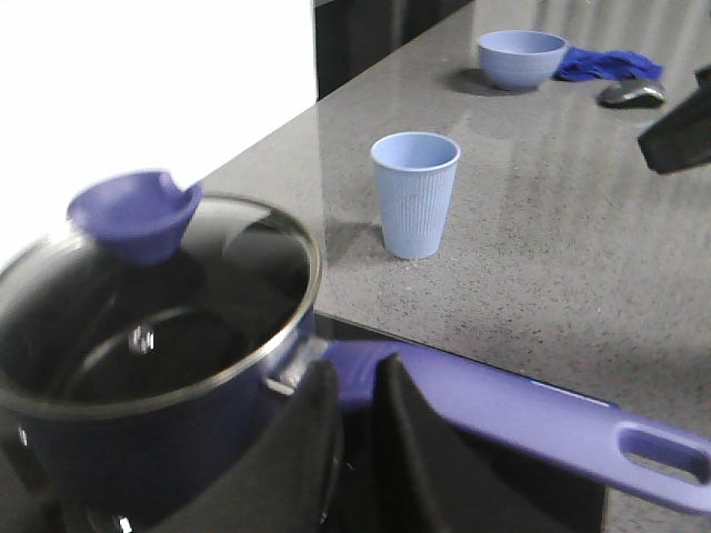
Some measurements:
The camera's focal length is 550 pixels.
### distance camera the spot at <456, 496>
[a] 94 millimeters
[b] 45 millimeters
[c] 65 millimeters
c

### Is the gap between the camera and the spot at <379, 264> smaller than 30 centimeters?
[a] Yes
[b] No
b

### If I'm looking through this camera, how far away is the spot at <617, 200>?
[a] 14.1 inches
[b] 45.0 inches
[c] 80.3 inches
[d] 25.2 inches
d

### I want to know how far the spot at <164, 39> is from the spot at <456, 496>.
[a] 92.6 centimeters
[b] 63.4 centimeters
b

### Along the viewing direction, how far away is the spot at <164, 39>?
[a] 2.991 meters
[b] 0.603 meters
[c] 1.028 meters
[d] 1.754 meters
b

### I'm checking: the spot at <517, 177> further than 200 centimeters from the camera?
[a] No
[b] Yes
a

